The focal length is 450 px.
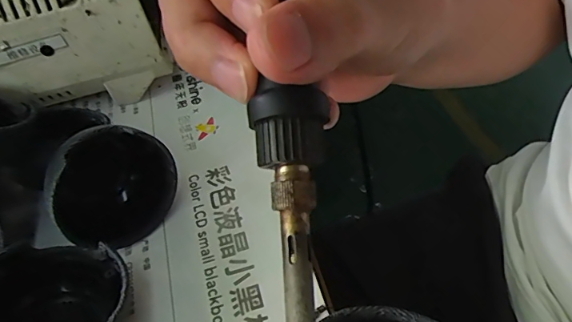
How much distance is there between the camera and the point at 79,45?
0.271m

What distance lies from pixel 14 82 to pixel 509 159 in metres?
0.393

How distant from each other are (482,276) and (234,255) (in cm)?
20.9

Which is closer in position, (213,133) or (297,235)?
(297,235)

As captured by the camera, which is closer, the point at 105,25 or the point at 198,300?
the point at 198,300

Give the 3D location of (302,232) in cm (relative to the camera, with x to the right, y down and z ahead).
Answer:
(0.4, 2.0, 12.7)

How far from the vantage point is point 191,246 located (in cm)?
23.2

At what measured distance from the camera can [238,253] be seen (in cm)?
22.7

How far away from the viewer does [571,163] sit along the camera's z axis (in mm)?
301

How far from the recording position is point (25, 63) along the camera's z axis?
271 millimetres

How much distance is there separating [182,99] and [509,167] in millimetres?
284

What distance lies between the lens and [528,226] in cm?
32.4

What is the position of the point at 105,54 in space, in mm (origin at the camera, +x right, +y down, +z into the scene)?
(-110, -65, 278)

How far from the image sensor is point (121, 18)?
265 millimetres

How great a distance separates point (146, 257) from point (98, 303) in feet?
0.106

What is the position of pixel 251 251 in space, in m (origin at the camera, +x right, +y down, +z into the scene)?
(-0.017, 0.045, 0.226)

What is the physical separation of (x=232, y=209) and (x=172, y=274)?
46mm

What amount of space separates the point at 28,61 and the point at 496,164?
15.42 inches

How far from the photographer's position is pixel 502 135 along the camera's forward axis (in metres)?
0.441

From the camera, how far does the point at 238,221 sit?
240 mm

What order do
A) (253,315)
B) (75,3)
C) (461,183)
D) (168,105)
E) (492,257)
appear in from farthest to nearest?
(461,183)
(492,257)
(168,105)
(75,3)
(253,315)

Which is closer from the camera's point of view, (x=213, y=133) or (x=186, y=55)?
(x=186, y=55)

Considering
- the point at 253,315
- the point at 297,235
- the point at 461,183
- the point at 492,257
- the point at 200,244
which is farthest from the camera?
the point at 461,183
